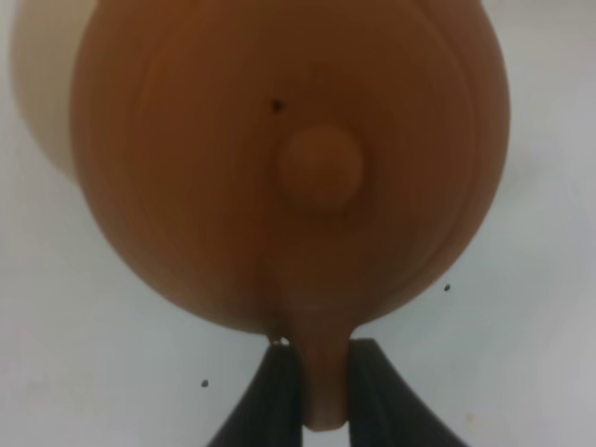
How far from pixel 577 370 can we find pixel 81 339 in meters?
0.289

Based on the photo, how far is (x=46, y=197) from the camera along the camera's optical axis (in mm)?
236

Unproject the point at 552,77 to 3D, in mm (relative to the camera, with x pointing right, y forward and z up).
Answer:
(123, 280, 72)

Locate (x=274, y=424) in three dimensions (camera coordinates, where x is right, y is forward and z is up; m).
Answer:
(-0.004, 0.085, -0.030)

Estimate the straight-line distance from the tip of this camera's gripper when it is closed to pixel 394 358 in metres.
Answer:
0.204

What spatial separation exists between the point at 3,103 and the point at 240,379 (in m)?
0.166

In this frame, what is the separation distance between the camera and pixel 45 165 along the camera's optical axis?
231mm

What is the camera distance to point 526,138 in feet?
0.941

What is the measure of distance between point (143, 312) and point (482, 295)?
0.179m

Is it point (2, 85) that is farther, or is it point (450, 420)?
point (450, 420)

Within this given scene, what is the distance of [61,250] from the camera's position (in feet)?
0.802

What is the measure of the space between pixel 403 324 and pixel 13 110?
21.1 cm

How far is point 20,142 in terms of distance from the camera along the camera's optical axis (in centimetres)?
22.6

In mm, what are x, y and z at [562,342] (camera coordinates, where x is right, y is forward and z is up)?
(156, 341, -70)

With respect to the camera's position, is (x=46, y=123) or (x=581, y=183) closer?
(x=46, y=123)

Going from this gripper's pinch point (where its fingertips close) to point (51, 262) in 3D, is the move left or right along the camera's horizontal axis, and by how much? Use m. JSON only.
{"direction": "left", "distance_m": 0.109}

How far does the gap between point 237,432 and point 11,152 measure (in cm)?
18.8

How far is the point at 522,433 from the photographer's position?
0.358 meters

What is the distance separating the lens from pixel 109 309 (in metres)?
0.259

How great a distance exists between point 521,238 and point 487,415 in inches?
4.51

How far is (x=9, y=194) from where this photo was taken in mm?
232

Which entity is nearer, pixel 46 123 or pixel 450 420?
pixel 46 123

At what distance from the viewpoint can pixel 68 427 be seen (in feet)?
0.890

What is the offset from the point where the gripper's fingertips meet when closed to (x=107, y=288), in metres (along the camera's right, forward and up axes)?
(-0.089, 0.135, 0.001)

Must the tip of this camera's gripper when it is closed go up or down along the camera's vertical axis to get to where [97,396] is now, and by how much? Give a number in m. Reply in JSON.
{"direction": "down", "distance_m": 0.051}
